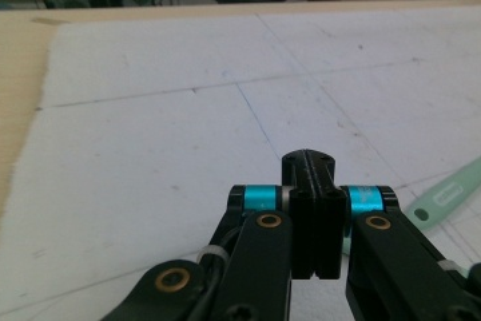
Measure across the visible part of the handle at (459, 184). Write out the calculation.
Real size: about 1.4 cm
Opposite edges: (453, 176), (468, 196)
Apparent size = sqrt((468 - 453)^2 + (196 - 176)^2) = 25 px
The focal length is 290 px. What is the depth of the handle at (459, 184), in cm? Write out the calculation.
Distance = focal length * real size / apparent size = 290 * 1.4 / 25 = 16.2 cm
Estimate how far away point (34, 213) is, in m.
0.14
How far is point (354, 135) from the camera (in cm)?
19.9
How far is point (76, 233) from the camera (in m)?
0.13
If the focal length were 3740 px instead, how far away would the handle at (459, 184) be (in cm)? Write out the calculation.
Distance = focal length * real size / apparent size = 3740 * 1.4 / 25 = 209.4 cm
